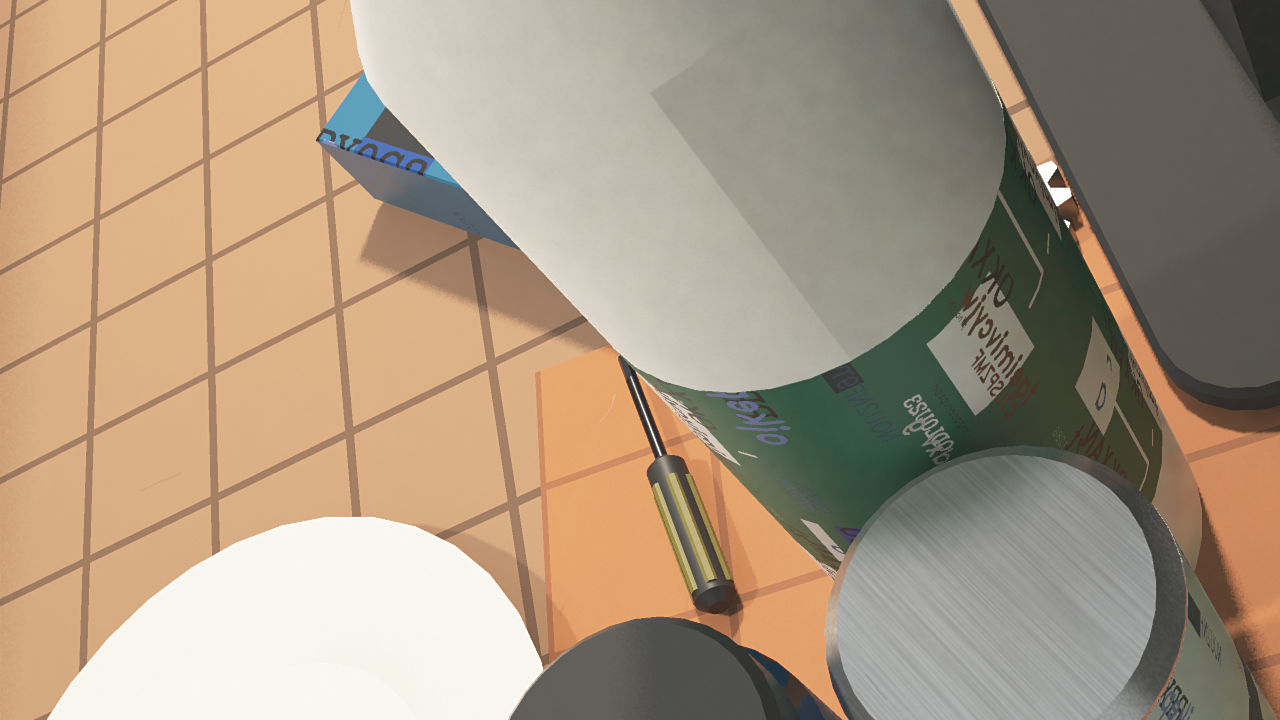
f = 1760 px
Question: If I'm looking through this camera, how far away is the surface at (819, 590) (m)? Roughly is fine.
Answer: 0.47 m.

Question: Of the screwdriver at pixel (683, 515) and the surface at (844, 591), which lies nearer to the camera?
Answer: The surface at (844, 591).

Question: How much is the distance from the surface at (819, 590) to the screwdriver at pixel (683, 515) (m)? Roughly is fine.
Answer: 0.04 m.

Question: What's the z-distance of the surface at (641, 56) from the camera (m)? Roughly is fine.
Answer: 0.25 m.

Question: Please tell me the depth of the surface at (691, 607) as seen from the camera. (in m) Roughly is fine.
Answer: 0.49 m.

